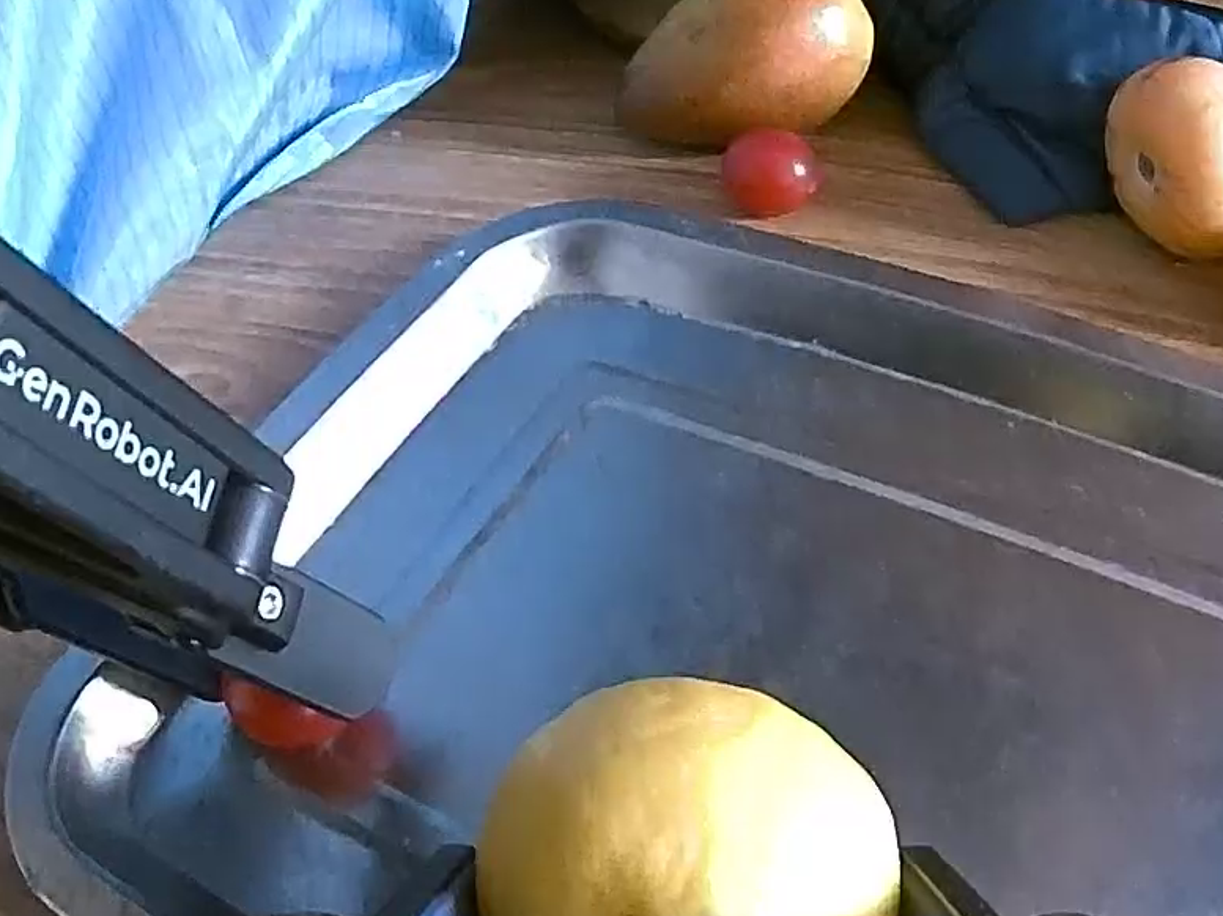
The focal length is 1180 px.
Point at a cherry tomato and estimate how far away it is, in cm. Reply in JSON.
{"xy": [765, 169], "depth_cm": 28.8}
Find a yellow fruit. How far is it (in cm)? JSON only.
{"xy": [687, 879], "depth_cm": 11.7}
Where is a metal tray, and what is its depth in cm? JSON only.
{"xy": [1220, 666], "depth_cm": 20.2}
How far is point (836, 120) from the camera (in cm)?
33.1
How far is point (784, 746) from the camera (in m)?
0.128
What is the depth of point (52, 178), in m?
0.262
